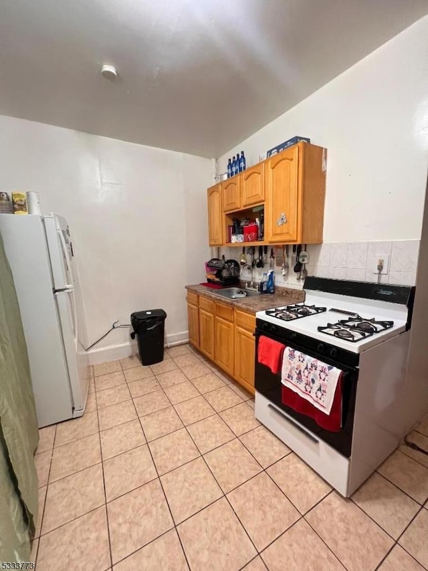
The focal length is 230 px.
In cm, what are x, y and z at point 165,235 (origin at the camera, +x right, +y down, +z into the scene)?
(-64, -65, 304)

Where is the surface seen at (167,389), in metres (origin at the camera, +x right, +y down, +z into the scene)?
(-0.46, 1.03, 2.29)

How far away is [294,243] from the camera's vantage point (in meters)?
1.90

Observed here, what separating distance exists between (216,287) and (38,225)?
1826 millimetres

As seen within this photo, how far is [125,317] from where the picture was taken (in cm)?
293

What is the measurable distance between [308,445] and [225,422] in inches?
25.6

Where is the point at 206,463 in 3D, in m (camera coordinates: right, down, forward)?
(-0.05, 1.15, 1.50)

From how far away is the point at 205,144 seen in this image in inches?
109

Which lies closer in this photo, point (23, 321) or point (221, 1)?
point (221, 1)

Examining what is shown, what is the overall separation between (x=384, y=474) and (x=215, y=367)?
1.65m

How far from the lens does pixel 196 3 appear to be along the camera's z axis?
1196 millimetres

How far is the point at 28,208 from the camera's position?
1.72 meters

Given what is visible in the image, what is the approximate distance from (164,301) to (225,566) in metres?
2.47

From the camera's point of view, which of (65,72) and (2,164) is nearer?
(65,72)

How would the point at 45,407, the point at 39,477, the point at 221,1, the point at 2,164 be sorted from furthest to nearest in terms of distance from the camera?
1. the point at 2,164
2. the point at 45,407
3. the point at 39,477
4. the point at 221,1

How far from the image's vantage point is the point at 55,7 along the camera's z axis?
120 cm

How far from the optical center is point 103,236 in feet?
8.82

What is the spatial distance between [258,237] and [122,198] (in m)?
1.66

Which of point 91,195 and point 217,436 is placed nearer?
point 217,436

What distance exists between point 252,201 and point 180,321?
6.19 feet

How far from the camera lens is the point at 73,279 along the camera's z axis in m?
2.27

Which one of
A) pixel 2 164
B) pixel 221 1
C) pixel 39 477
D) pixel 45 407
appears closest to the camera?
pixel 221 1

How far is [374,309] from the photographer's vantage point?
1.60 metres
